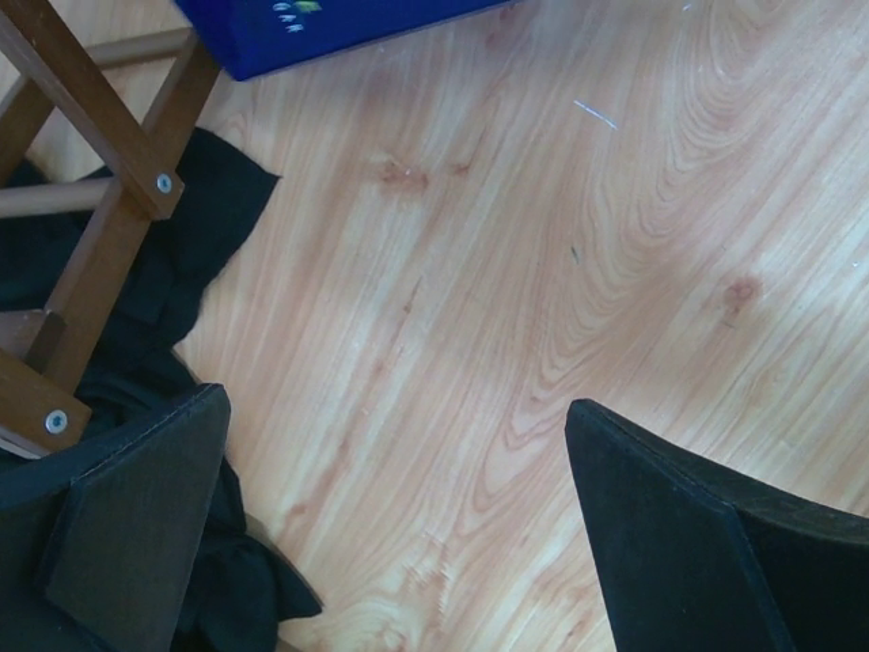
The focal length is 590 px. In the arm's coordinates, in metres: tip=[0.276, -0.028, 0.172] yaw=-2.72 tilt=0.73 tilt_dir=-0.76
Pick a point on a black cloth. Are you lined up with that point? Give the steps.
Black cloth: pixel (250, 594)
Where the gripper would land, going straight down: (503, 306)
Offset right in the picture ≈ -0.142 m
Offset up in the picture ≈ -0.185 m
Picture right, in the arm's axes = (cos(yaw), sin(yaw)) = (cos(-2.72), sin(-2.72)) = (-0.912, -0.409)
Picture up, in the arm's axes = (-sin(yaw), cos(yaw)) = (0.409, -0.912)
Move = offset right · picture right + offset up · picture up = -0.142 · (-0.912, -0.409) + (-0.185) · (0.409, -0.912) = (0.054, 0.227) m
Target = tip + move = (0.276, -0.028) + (0.054, 0.227) = (0.330, 0.199) m
Length of the move = √(0.054² + 0.227²) = 0.233 m
Lined up (within 0.02 m)? 0.233 ≥ 0.02, so no
